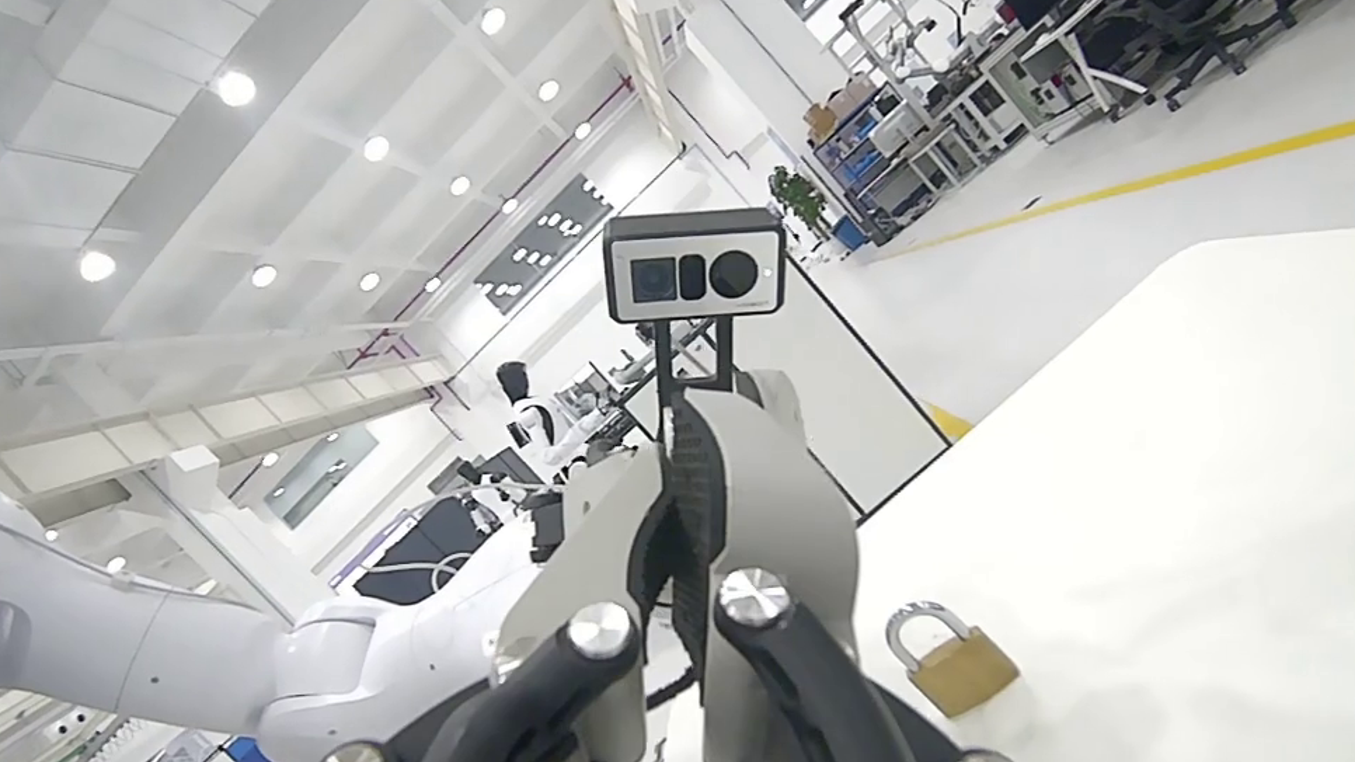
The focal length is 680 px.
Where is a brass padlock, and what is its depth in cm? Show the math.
Pixel: (968, 665)
Edges: (916, 684), (974, 627)
Span in the image = √((974 - 916)² + (684 - 627)²) = 81 px
Physical span ≈ 4.0 cm
Distance = focal length × physical span / span in the image = 680 × 4.0 / 81 = 33.6 cm
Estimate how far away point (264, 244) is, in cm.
520.1
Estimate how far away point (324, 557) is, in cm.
643.9
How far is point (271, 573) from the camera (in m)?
5.351
